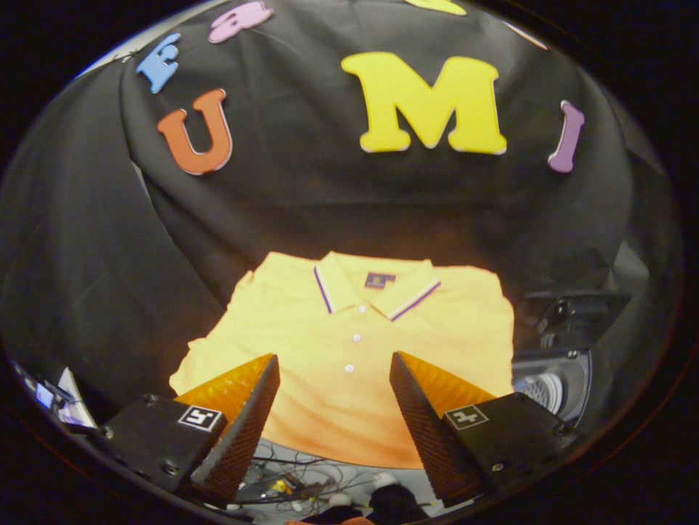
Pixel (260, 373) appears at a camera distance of 111 mm.
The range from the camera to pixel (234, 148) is 551 mm.
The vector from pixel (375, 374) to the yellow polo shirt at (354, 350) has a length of 39 mm.
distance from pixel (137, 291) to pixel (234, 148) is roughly 683 mm
